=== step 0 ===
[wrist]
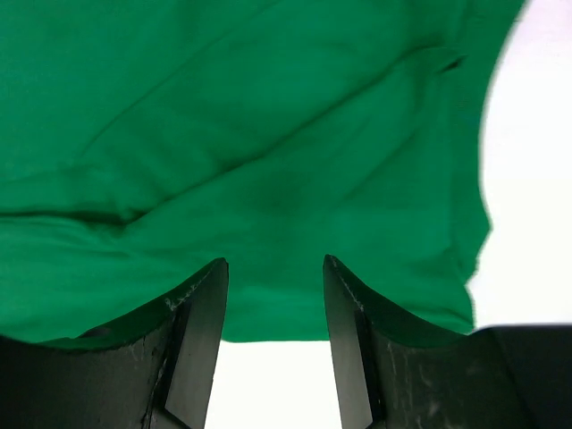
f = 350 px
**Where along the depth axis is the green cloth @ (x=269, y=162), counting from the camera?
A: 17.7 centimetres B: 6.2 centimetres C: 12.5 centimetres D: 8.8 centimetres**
A

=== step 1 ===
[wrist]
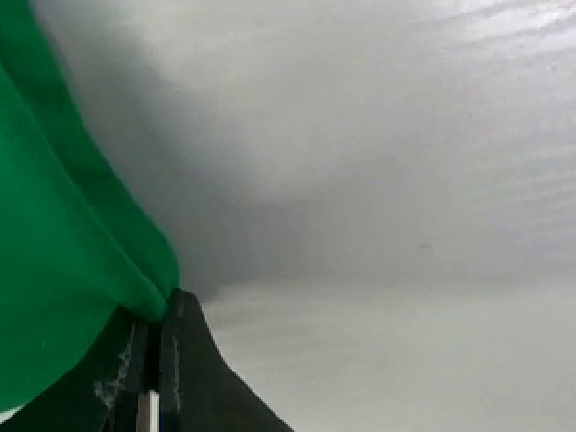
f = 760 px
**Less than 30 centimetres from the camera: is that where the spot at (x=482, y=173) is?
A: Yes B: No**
A

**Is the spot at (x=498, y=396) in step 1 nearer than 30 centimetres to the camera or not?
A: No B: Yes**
B

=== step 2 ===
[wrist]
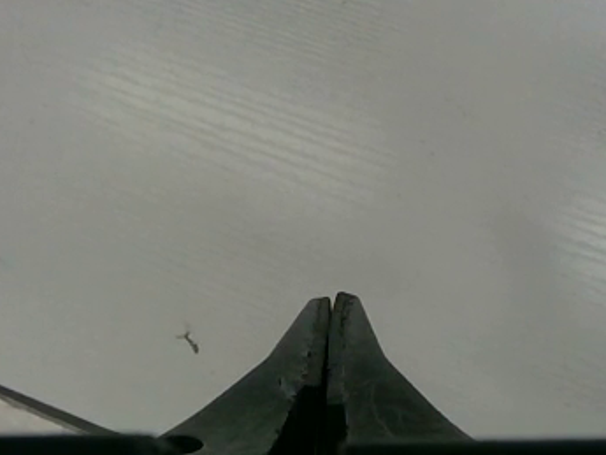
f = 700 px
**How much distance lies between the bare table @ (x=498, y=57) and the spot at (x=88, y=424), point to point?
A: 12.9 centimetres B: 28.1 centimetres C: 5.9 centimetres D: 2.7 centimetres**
B

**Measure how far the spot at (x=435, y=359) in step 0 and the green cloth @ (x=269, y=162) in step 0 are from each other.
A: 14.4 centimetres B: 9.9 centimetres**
A

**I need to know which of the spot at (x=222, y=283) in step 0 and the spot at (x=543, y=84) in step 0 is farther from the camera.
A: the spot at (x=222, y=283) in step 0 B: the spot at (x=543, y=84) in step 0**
B

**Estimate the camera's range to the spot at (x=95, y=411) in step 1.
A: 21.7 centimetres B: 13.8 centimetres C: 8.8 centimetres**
C

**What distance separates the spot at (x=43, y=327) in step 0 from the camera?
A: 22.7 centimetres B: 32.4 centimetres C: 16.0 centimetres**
A

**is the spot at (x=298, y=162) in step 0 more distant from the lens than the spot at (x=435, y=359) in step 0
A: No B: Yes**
B

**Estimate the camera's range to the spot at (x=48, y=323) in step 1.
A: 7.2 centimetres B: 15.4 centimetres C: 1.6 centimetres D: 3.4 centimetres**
B

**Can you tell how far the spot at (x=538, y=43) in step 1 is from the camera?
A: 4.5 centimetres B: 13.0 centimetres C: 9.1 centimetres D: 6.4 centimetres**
B

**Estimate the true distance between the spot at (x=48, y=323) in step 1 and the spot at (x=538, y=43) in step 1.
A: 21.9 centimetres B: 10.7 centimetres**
B

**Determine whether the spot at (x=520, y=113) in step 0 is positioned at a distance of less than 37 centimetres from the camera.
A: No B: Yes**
B

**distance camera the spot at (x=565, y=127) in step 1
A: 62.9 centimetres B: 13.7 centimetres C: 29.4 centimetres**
B

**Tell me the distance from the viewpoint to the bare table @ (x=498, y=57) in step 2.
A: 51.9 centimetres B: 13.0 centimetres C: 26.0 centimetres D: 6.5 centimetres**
C

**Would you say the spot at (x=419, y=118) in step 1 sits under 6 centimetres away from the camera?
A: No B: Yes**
A

